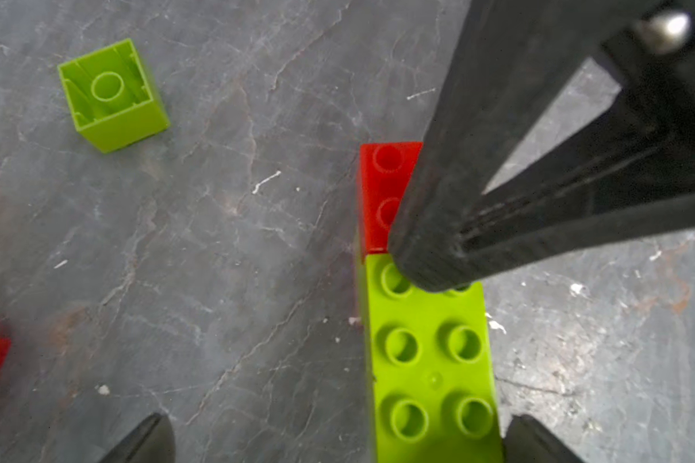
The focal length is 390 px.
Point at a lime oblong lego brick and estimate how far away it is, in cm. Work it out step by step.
Position in the image: (435, 396)
Endpoints: (370, 396), (494, 384)
Size in the image = sqrt((494 - 370)^2 + (396 - 384)^2) = 125 px
Actual size: about 3.1 cm
Distance from the camera = focal length * actual size / size in the image = 390 * 3.1 / 125 = 9.7 cm
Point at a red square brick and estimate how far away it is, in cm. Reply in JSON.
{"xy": [377, 195], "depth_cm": 11.3}
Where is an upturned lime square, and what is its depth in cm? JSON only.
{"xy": [113, 91], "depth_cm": 16.6}
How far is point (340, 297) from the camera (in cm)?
16.2
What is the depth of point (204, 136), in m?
0.18
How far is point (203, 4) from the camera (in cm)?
19.8
